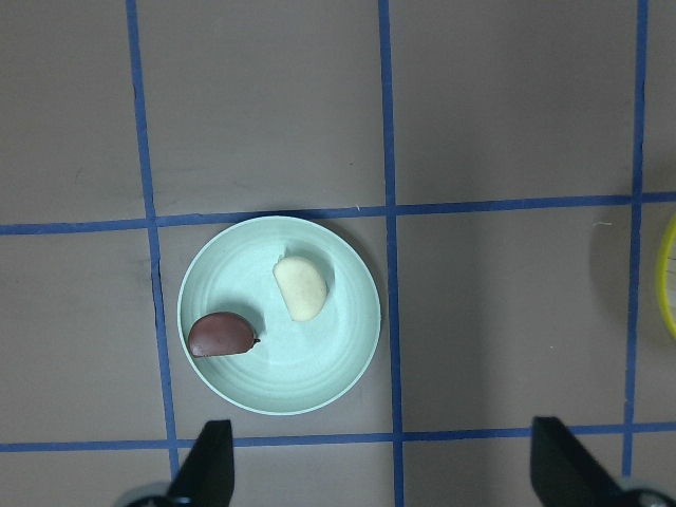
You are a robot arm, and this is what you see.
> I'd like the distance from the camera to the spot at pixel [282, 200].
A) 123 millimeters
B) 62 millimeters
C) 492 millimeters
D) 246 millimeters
C
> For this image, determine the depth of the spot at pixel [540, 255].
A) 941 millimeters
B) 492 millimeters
B
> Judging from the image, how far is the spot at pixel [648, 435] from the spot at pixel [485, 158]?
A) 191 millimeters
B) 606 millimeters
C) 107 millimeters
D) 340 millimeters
D
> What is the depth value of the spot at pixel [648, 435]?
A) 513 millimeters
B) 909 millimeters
A
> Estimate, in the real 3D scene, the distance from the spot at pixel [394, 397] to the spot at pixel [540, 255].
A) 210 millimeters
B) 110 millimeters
A
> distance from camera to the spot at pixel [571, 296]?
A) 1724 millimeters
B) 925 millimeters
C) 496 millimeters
C
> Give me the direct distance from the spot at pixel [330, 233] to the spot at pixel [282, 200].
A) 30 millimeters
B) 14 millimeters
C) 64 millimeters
C
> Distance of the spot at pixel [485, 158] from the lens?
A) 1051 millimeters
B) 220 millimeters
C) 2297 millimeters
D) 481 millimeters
D
